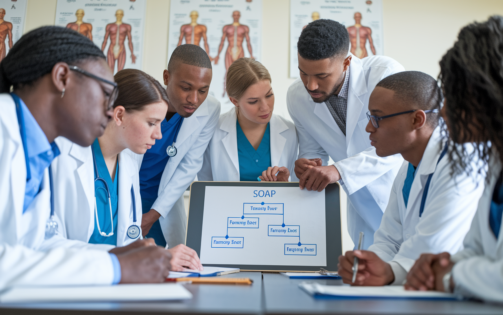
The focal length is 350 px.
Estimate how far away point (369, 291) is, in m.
0.721
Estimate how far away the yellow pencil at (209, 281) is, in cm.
96.6
